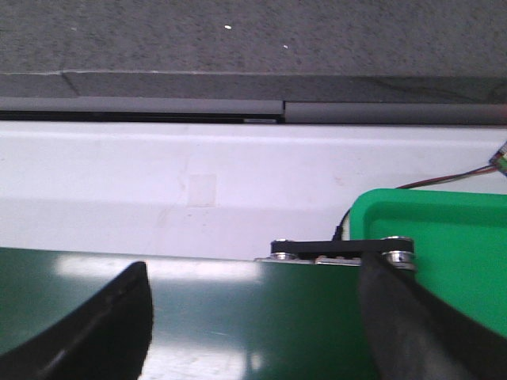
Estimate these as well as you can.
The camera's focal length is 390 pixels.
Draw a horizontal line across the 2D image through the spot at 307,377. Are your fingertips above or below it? The fingertips appear above the spot at 307,377 in the 2D image.
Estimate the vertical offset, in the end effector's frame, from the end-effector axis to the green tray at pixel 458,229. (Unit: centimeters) Move the gripper 10.8 cm down.
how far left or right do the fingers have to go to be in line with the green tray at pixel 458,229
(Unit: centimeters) Estimate: 19.7 cm to the right.
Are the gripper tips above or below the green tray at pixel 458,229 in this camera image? The gripper tips appear below the green tray at pixel 458,229 in the camera image.
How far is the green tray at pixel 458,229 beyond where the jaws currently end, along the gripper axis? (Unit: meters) Approx. 0.246 m.
